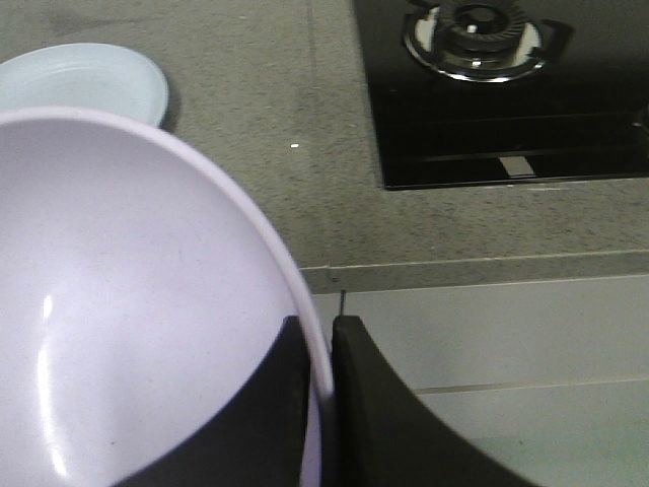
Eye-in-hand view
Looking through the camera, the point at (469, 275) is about 46.5 centimetres away.
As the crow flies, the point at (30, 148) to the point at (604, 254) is 45.7 centimetres.
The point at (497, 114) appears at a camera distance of 55.4 centimetres.
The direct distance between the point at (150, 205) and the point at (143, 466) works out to 7.8 centimetres.
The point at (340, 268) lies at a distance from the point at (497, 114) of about 26.1 centimetres.
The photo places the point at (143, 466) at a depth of 15.0 centimetres.
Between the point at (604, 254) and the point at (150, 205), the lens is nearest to the point at (150, 205).
